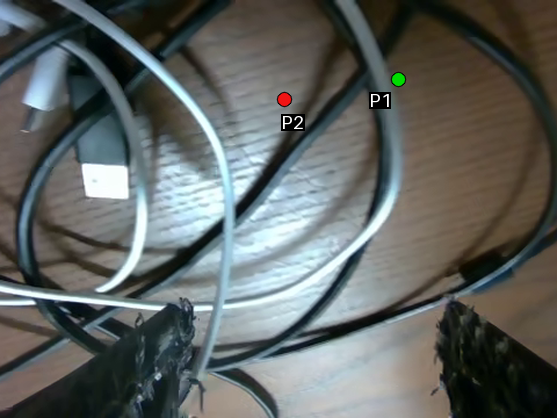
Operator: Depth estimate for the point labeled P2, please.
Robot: 11.9 centimetres
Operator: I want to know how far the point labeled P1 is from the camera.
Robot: 11.9 centimetres
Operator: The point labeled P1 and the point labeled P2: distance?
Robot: 3.7 centimetres
